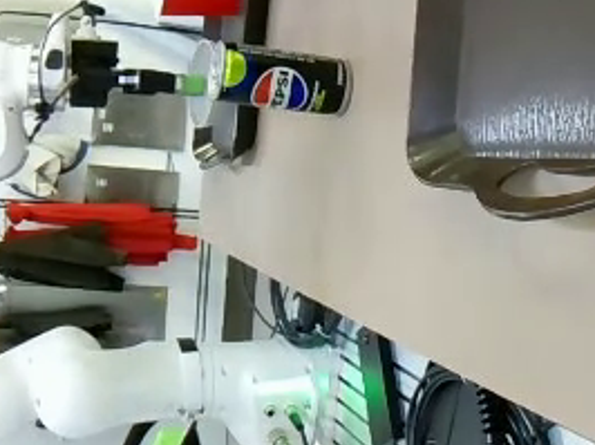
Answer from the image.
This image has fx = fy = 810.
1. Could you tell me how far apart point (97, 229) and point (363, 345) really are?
Straight-line distance, point (97, 229) to point (363, 345): 391.5 cm.
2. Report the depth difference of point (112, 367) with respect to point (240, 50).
Taking point (240, 50) as the reference, point (112, 367) is farther away by 38.2 cm.
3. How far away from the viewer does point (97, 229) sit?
The estimated depth of point (97, 229) from the camera is 467.5 cm.
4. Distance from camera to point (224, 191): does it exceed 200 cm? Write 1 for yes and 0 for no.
0
